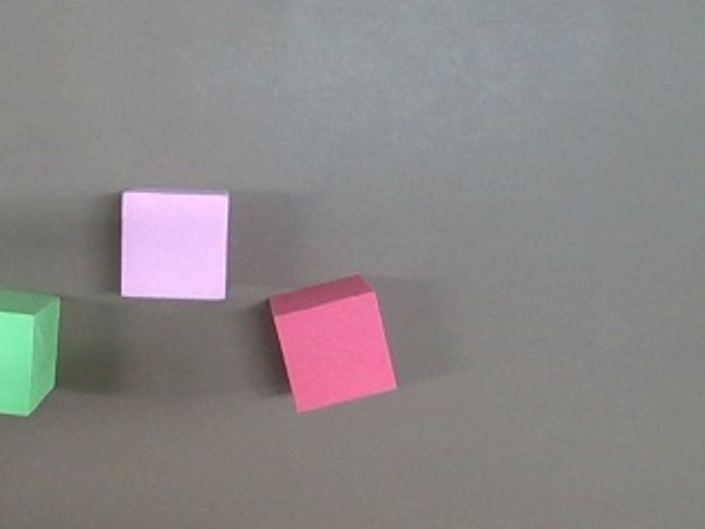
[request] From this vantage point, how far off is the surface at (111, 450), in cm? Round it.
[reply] 55cm or so.
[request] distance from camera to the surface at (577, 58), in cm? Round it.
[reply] About 55cm from the camera.
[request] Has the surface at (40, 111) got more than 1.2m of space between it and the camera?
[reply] no
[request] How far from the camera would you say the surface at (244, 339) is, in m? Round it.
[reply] Roughly 0.55m from the viewpoint.
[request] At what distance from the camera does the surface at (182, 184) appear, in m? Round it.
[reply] 0.53m or so.
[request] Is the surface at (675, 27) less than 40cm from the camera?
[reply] no
